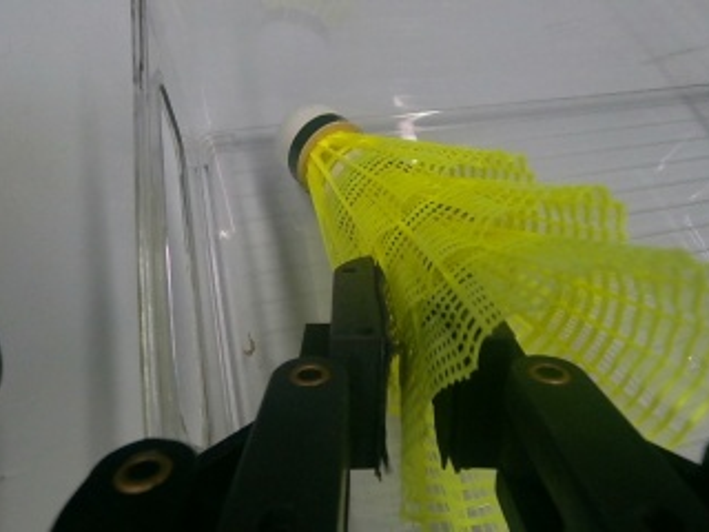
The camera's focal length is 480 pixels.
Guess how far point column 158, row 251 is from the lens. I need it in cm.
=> 16.2 cm.
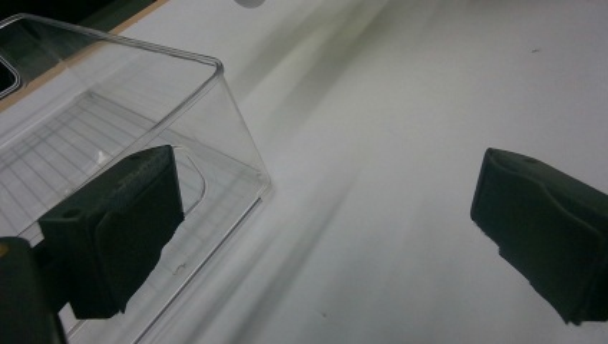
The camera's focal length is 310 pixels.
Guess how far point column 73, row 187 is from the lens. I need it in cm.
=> 21.8 cm.
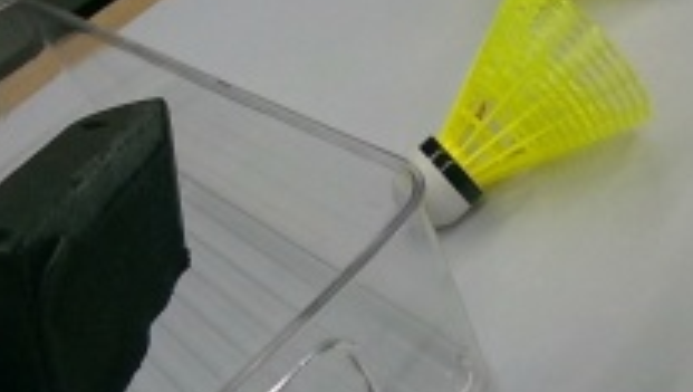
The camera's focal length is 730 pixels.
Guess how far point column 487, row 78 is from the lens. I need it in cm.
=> 23.0 cm.
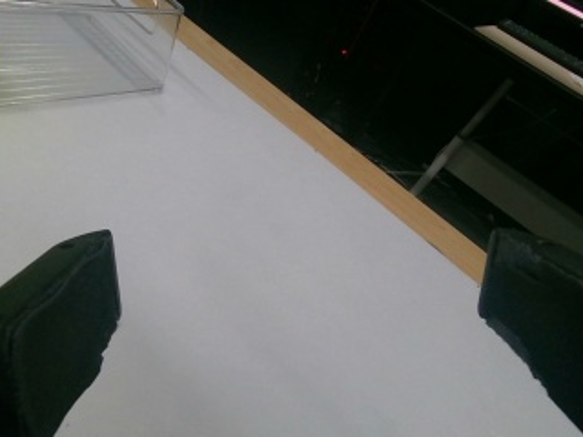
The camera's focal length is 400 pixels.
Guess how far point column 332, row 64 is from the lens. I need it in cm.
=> 191.0 cm.
